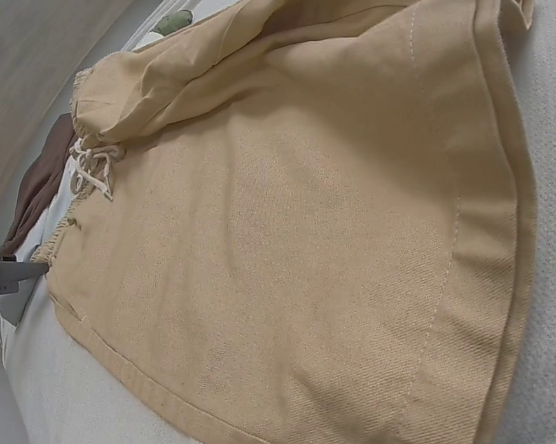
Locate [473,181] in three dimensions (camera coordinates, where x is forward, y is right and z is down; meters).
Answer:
(0.086, 0.055, -0.014)

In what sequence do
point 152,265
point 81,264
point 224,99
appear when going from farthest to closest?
point 81,264, point 224,99, point 152,265

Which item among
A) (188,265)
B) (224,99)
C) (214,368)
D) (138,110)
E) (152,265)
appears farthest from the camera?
(138,110)

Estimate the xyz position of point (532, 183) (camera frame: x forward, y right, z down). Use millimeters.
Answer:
(71, 65, -13)

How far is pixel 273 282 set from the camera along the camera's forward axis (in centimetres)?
12.9

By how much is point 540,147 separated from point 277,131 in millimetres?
127

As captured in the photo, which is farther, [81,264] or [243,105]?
[81,264]

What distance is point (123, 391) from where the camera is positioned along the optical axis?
0.174m

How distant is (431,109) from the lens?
92 millimetres

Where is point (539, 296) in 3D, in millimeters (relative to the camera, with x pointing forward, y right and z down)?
(64, 64, 16)

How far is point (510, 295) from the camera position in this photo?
0.066 meters

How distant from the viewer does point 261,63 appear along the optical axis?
20.3cm

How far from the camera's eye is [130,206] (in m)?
0.283

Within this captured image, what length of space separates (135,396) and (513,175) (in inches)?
7.85

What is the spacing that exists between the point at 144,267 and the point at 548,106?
22.7cm

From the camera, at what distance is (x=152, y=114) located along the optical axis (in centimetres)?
27.6

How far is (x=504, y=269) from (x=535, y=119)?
2.19 inches

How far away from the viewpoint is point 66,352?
263 millimetres

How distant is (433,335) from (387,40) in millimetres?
93

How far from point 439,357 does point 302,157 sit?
108mm

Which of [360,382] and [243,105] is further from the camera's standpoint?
[243,105]

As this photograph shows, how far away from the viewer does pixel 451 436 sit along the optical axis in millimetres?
61

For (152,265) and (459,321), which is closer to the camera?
(459,321)
